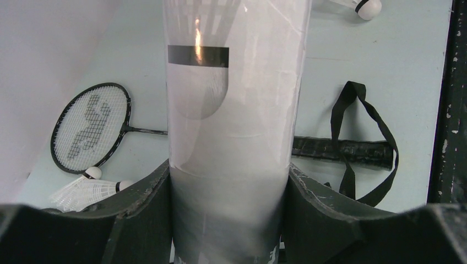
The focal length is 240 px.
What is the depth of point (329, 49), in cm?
32.2
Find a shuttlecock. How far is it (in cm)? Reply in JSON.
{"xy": [198, 83], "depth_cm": 7.9}
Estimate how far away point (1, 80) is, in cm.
48.2
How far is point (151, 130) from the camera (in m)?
0.407
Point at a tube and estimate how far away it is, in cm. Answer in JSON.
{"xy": [237, 109], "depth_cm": 8.0}
